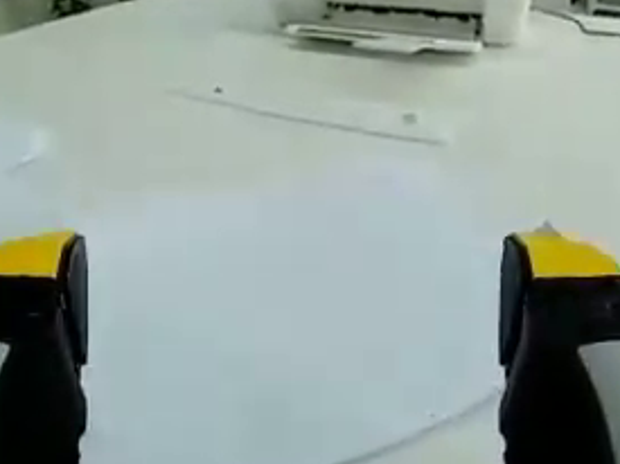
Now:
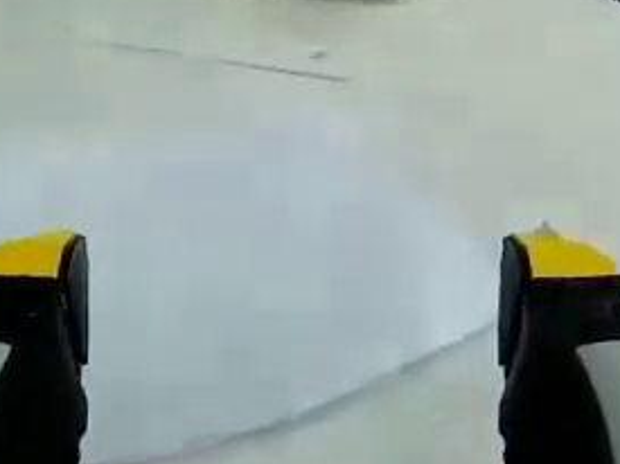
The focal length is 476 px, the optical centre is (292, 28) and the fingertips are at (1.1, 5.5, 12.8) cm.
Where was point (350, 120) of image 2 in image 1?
[411, 178]
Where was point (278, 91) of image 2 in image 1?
[345, 149]
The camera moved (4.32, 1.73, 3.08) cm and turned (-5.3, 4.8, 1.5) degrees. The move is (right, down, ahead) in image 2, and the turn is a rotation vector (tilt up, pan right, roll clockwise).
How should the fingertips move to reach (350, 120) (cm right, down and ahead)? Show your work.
Match in image 1: (411, 178)
Lens distortion: too large to triangulate
Depth by eye ≈ 29.2 cm
Right of the camera ≈ 3.7 cm
Down from the camera ≈ 5.8 cm
Offset = (right, down, depth) - fingertips = (3.7, 5.8, 29.2) - (1.1, 5.5, 12.8) = (2.6, 0.3, 16.4) cm
Between the fingers? no
